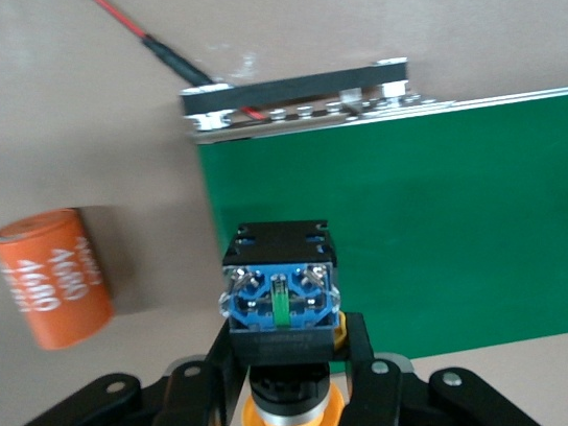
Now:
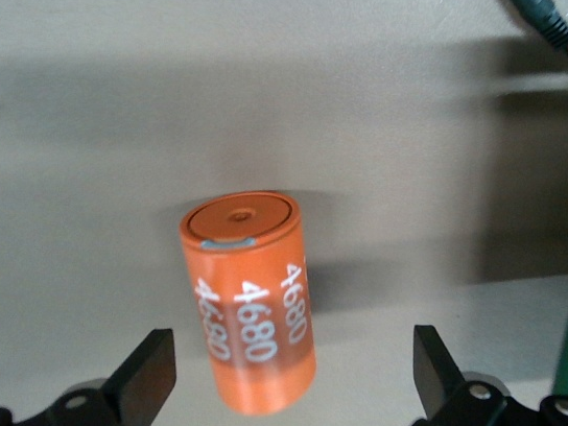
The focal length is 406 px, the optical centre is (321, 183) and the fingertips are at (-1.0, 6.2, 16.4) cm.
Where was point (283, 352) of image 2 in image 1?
[64, 305]
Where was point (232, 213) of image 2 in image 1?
[29, 222]
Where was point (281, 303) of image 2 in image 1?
[51, 273]
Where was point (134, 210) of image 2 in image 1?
out of view
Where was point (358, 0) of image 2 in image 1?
[89, 91]
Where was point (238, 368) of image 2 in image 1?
[33, 316]
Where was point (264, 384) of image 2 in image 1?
[54, 326]
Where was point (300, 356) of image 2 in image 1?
[81, 309]
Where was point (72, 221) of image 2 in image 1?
out of view
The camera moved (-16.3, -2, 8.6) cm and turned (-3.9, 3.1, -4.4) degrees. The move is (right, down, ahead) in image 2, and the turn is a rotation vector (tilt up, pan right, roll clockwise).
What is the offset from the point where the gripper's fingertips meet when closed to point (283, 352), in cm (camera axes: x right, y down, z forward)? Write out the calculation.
In image 1: (64, 305)
Lens distortion: small
Without the rotation = (64, 305) rotated by (3.9, -3.1, 4.4) degrees = (29, 258)
Disparity in x = 29 - 283 = -254 px
Pixels from centre = 29 - 321 = -292 px
Depth = (focal length * move right - pixels from centre * move ahead) / disparity = (406 * (-16.3) - (-292) * 8.6) / (-254) = (-6617.8 - (-2511.2)) / (-254) = -4106.6 / (-254) = 16.2 cm
Right of the camera = (x - centre x) * depth / focal length = (283 - 321) * 16.2 / 406 = -1.5 cm
Down from the camera = (y - centre y) * depth / focal length = (352 - 183) * 16.2 / 406 = 6.7 cm
From the fingertips = (right, down, depth) - fingertips = (-1.5, 6.7, 16.2) - (-1.0, 6.2, 16.4) = (-0.5, 0.5, -0.2) cm
Between the fingers? yes
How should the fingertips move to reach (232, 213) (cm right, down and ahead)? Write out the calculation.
In image 1: (29, 222)
Lens distortion: small
Without the rotation = (29, 222) rotated by (3.9, -3.1, 4.4) degrees = (-6, 171)
Disparity in x = -6 - 232 = -238 px
Pixels from centre = -6 - 321 = -327 px
Depth = (focal length * move right - pixels from centre * move ahead) / disparity = (406 * (-16.3) - (-327) * 8.6) / (-238) = (-6617.8 - (-2812.2)) / (-238) = -3805.6 / (-238) = 16.0 cm
Right of the camera = (x - centre x) * depth / focal length = (232 - 321) * 16.0 / 406 = -3.5 cm
Down from the camera = (y - centre y) * depth / focal length = (213 - 183) * 16.0 / 406 = 1.2 cm
From the fingertips = (right, down, depth) - fingertips = (-3.5, 1.2, 16.0) - (-1.0, 6.2, 16.4) = (-2.5, -5.0, -0.4) cm
Between the fingers? no
